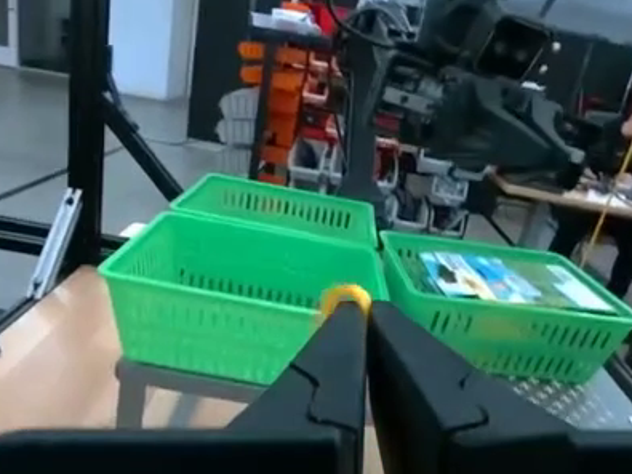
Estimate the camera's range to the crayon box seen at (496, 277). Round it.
About 35 cm
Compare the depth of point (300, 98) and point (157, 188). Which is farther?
Point (300, 98)
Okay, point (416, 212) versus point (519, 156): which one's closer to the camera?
Point (519, 156)
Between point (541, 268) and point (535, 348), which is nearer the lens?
Point (535, 348)
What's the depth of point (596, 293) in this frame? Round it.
About 35 cm
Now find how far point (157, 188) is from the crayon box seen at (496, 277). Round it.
About 48 cm
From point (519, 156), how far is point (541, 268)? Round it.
About 10 cm
